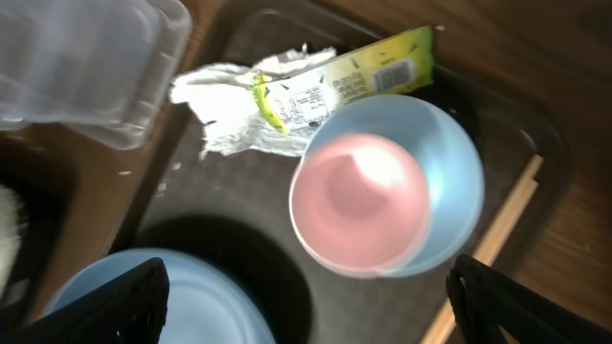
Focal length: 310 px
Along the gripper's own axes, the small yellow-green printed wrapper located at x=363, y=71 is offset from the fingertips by 42 millimeters to the right, 44 millimeters up and 158 millimeters forward.
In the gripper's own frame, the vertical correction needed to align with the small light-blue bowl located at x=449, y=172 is 23 millimeters down.
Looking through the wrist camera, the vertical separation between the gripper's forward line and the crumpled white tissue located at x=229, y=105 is 16 millimeters up.
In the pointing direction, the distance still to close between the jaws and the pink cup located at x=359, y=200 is 84 millimeters.
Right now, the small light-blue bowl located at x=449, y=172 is 170 millimeters from the gripper tips.
